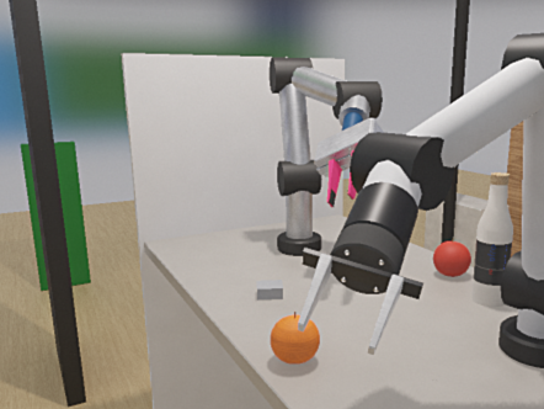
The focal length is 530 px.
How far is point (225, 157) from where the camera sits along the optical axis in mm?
1399

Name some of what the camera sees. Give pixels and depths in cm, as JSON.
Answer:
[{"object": "bottle", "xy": [492, 244], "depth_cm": 88.0}, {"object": "block", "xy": [270, 290], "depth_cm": 96.2}]

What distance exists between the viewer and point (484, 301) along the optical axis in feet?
2.97

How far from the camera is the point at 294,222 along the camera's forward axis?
1.21 m

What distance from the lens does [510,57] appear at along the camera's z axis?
0.63m

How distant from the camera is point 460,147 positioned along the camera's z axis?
60.1cm

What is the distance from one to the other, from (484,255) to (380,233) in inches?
18.64

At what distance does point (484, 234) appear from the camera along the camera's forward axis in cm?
88.7

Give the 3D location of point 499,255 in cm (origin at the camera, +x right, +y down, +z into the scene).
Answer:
(38.9, 8.8, 88.1)

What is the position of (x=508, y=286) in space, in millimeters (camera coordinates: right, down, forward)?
(335, 116, 724)

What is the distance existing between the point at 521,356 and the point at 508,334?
34 millimetres

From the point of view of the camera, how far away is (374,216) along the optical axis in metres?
0.52

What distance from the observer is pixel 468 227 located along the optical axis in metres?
2.13

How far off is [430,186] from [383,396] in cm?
27.0
